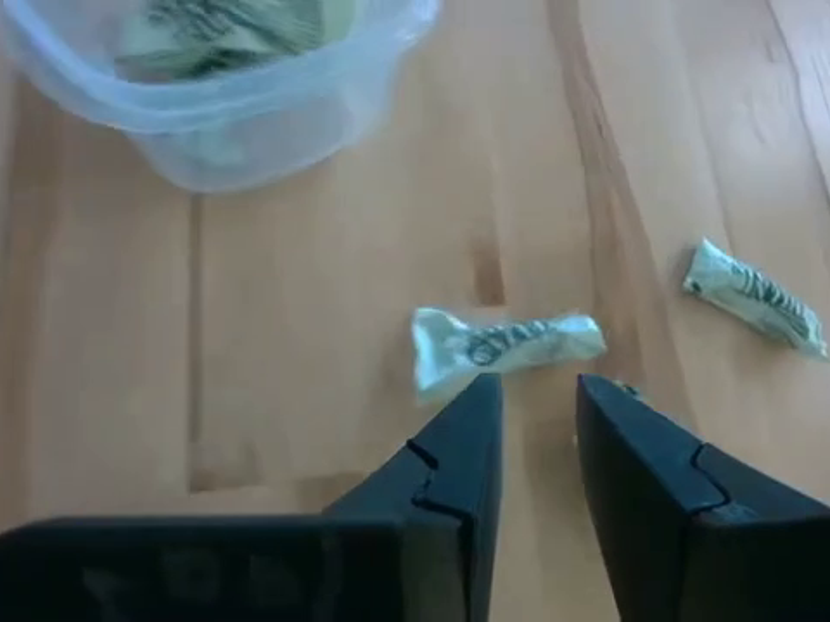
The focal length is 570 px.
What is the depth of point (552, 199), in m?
0.19
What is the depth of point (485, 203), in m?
0.18
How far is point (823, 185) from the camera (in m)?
0.23
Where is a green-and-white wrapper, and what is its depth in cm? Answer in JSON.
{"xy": [730, 284], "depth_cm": 18.7}
